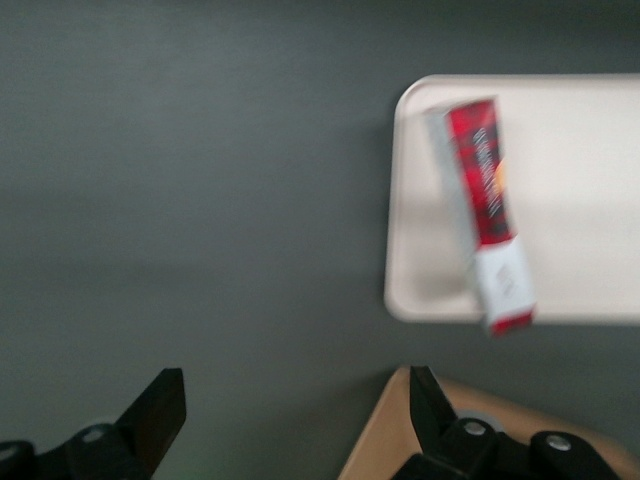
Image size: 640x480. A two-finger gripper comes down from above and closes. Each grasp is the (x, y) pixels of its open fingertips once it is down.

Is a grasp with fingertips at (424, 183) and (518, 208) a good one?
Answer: Yes

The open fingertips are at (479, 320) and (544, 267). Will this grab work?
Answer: No

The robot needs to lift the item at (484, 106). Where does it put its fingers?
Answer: [[441, 227], [509, 207]]

